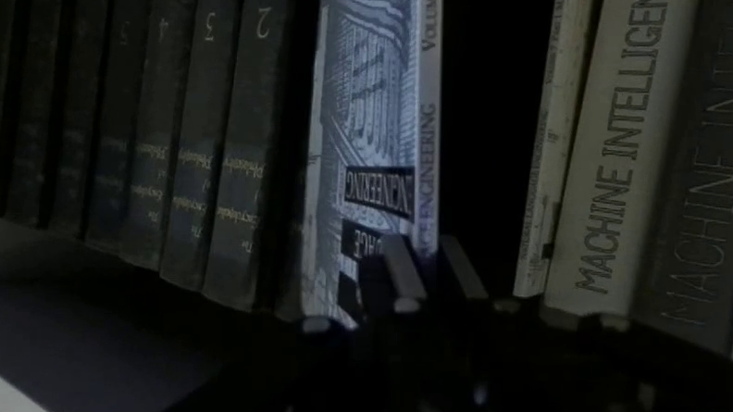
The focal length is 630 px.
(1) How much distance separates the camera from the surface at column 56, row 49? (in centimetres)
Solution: Roughly 46.4 centimetres.
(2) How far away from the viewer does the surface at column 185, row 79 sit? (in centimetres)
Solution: That's 38.8 centimetres.
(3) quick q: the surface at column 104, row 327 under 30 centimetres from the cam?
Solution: No.
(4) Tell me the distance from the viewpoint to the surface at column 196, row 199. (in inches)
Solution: The camera is 14.4 inches from the surface at column 196, row 199.
